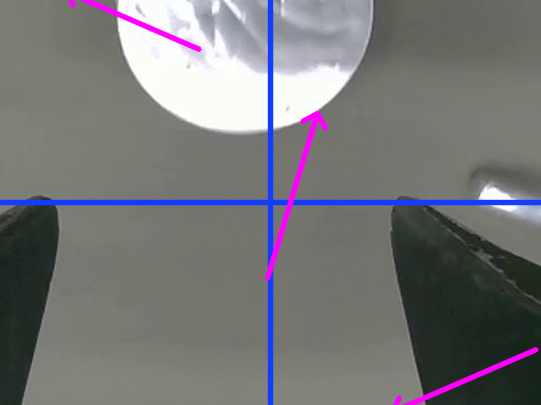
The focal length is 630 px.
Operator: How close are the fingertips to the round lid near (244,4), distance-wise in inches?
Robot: 3.4
